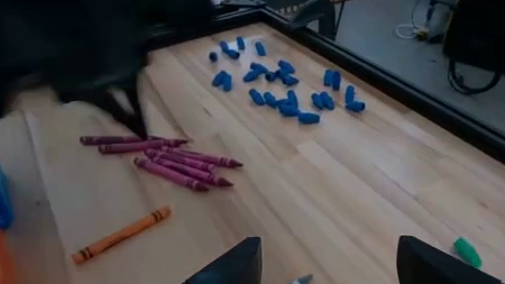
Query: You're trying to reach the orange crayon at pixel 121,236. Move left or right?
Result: left
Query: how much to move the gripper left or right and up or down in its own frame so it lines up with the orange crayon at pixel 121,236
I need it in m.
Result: left: 0.156, down: 0.088
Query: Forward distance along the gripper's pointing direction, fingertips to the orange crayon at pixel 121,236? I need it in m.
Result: 0.171
